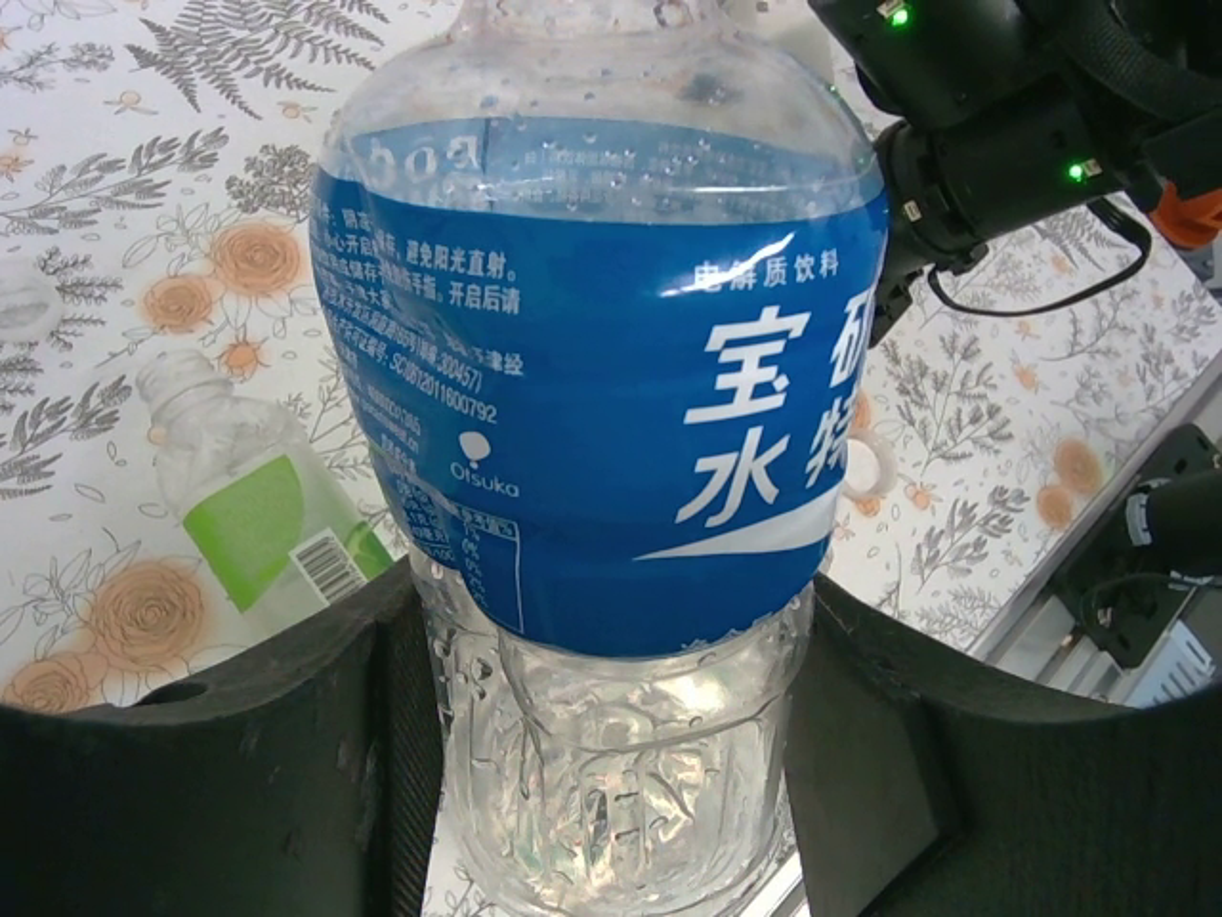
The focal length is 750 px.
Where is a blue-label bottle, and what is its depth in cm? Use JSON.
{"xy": [611, 383], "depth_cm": 6.4}
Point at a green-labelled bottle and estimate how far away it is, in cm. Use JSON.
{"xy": [258, 526], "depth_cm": 26.8}
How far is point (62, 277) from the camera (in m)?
0.329
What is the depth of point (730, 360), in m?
0.065
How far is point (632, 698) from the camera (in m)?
0.096
